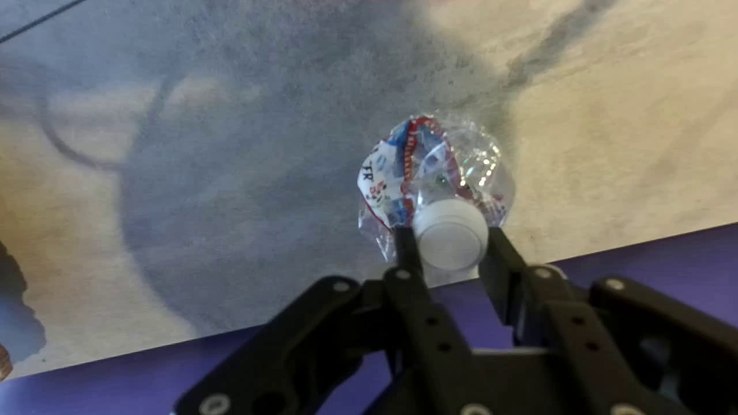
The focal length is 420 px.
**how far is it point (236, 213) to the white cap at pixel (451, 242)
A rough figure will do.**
7 inches

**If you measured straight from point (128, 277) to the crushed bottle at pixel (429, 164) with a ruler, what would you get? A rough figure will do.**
10 inches

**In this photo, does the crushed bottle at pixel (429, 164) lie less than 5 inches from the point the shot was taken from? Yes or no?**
no

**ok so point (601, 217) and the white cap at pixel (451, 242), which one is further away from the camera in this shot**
point (601, 217)

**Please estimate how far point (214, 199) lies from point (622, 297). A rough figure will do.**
9 inches

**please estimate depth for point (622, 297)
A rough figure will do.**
4 inches

